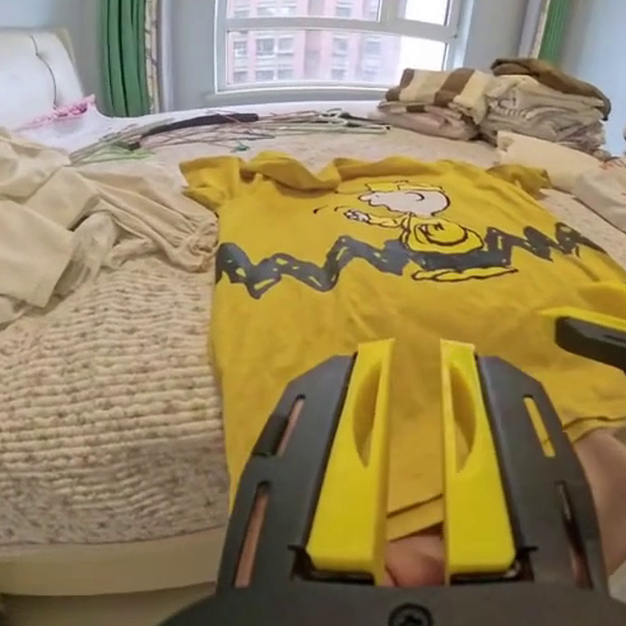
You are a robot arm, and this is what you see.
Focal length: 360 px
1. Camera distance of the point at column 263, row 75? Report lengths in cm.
About 286.0 cm
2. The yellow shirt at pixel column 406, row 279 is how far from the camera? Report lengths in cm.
About 41.6 cm
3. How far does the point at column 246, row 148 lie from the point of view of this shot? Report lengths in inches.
About 42.9 in
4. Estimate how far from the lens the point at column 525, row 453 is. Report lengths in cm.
About 6.7 cm
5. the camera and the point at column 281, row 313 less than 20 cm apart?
No
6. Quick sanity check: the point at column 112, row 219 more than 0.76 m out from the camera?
No
